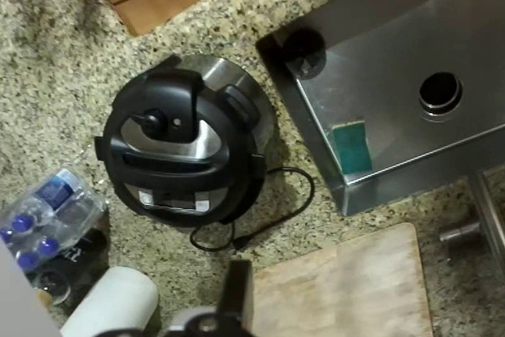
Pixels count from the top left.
In 'the green sponge is ___ the camera than the black pressure cooker', which phrase, farther from or closer to, would make the sentence wrong?
Options: farther from | closer to
-> closer to
Does nudging the black pressure cooker toward the right edge of the picture mean closing in on the green sponge sideways?
Options: yes | no
-> yes
If only a small patch of counter is free, is the green sponge the worse one to put there rather than the black pressure cooker?
Options: yes | no
-> no
If the camera can't move and both are equally far away, which of the black pressure cooker or the green sponge would need a more wide-angle setting to fill the picture?
Options: the green sponge | the black pressure cooker
-> the black pressure cooker
A shout from the camera bounces off each object. Which of the black pressure cooker or the green sponge sends its echo back slower?
Options: the green sponge | the black pressure cooker
-> the green sponge
Suppose the black pressure cooker stays put and the green sponge is blown toward it. Would the green sponge drift to the right in the photo?
Options: yes | no
-> no
